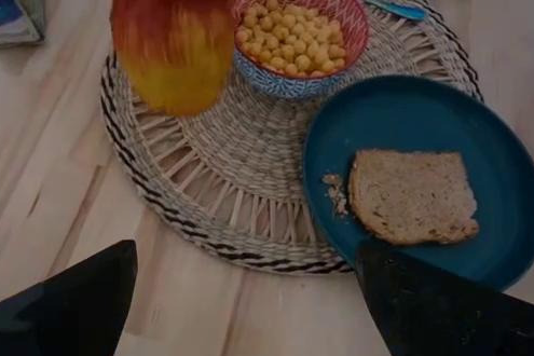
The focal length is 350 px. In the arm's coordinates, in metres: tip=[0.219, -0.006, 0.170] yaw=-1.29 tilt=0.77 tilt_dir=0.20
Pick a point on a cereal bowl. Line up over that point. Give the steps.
Cereal bowl: at (301, 38)
Spot straight below the gripper: (217, 314)
Gap right in the image ≈ 0.067 m
Gap up in the image ≈ 0.215 m
Image right, in the arm's axes = (cos(yaw), sin(yaw)) = (cos(-1.29), sin(-1.29)) = (0.277, -0.961)
Image up, in the arm's axes = (-sin(yaw), cos(yaw)) = (0.961, 0.277)
Move = gap right · image right + gap up · image up = 0.067 · (0.277, -0.961) + 0.215 · (0.961, 0.277) = (0.225, -0.005) m
Goal = tip + move = (0.219, -0.006) + (0.225, -0.005) = (0.444, -0.011) m
Length of the move = √(0.225² + (-0.005)²) = 0.225 m
Lined up already (within 0.02 m)? 0.225 ≥ 0.02, so no
